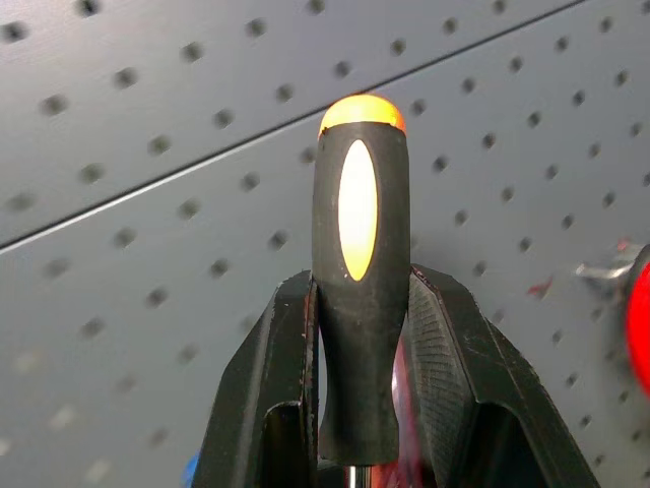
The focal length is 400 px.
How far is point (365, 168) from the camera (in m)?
0.09
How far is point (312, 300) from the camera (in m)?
0.08
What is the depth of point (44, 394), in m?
0.15
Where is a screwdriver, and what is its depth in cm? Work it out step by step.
Position in the image: (362, 202)
Endpoints: (318, 291), (407, 291)
Span in the image = 407 - 318 = 89 px
Physical span: about 2.0 cm
Depth = focal length * physical span / span in the image = 400 * 2.0 / 89 = 9.0 cm
